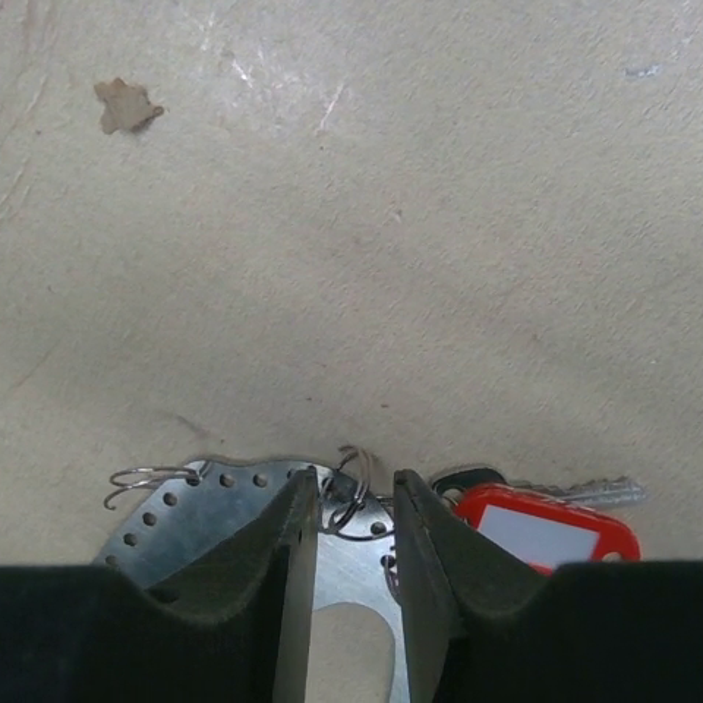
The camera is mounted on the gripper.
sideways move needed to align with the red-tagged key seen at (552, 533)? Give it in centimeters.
Right 5.1 cm.
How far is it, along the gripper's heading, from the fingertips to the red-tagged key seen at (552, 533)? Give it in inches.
~0.2 in.
